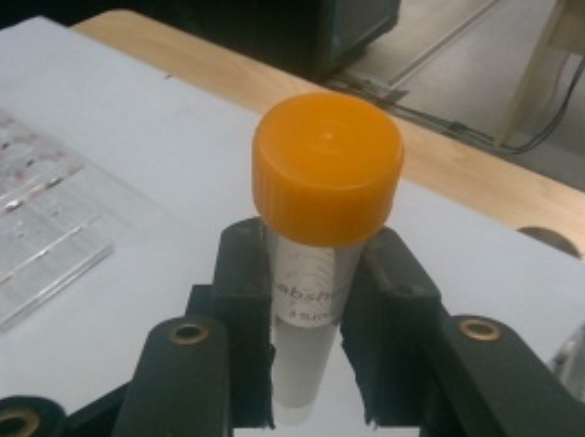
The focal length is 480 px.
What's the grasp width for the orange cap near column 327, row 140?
~1.8 centimeters.

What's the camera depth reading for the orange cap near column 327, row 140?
~6.0 centimeters.

